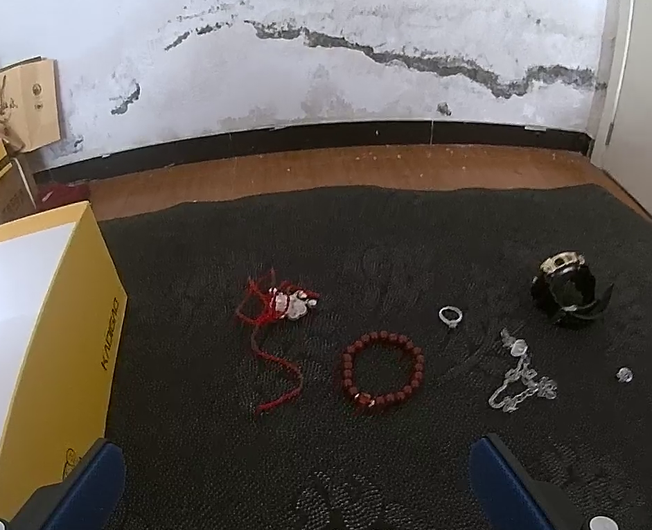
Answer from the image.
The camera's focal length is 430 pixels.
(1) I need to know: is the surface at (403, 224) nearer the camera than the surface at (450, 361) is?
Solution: no
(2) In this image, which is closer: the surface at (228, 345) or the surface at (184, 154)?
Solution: the surface at (228, 345)
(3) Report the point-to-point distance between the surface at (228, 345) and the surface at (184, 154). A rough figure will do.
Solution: roughly 144 cm
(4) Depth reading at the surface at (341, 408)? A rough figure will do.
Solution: roughly 28 cm
